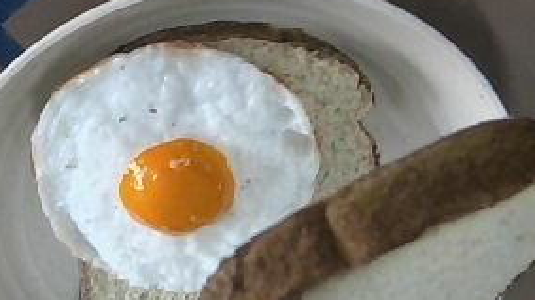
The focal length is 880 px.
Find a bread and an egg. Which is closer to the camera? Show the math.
Bread: at (399, 278), depth ≈ 16.9 cm
Egg: at (172, 174), depth ≈ 27.3 cm
Compare the depths: 16.9 < 27.3
Closer: bread
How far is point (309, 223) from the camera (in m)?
0.165
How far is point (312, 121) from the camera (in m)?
0.283
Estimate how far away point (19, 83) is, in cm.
26.8
